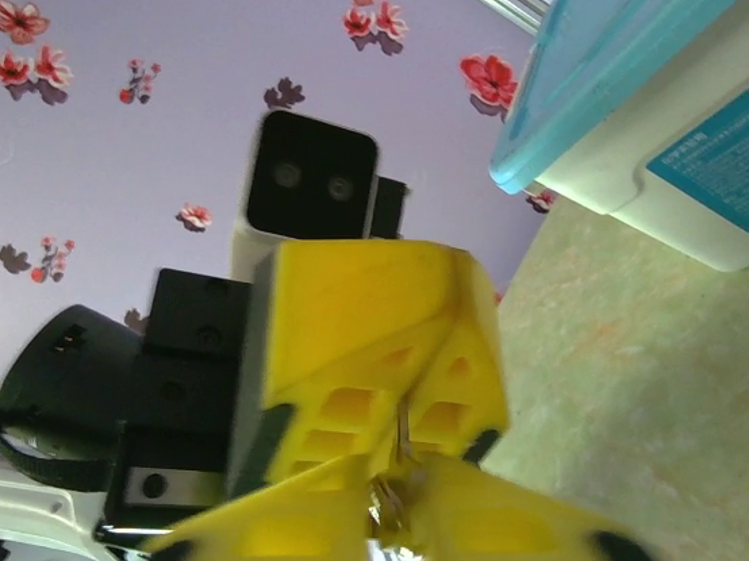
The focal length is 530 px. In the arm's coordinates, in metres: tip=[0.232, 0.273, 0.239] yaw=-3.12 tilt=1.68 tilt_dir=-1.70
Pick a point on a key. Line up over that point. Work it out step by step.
Key: at (404, 423)
Going straight down, the gripper lands at: (392, 478)
Gap right in the image ≈ 0.009 m
Gap up in the image ≈ 0.005 m
Image right, in the arm's axes = (cos(yaw), sin(yaw)) = (cos(-3.12), sin(-3.12)) = (-1.000, -0.022)
Image up, in the arm's axes = (-sin(yaw), cos(yaw)) = (0.022, -1.000)
Move = gap right * image right + gap up * image up = 0.009 * (-1.000, -0.022) + 0.005 * (0.022, -1.000) = (-0.009, -0.005) m
Target = tip + move = (0.232, 0.273) + (-0.009, -0.005) = (0.223, 0.268) m
Distance to move = sqrt((-0.009)^2 + (-0.005)^2) = 0.010 m
Lined up to begin with (within 0.02 m)? 0.010 < 0.02, so yes
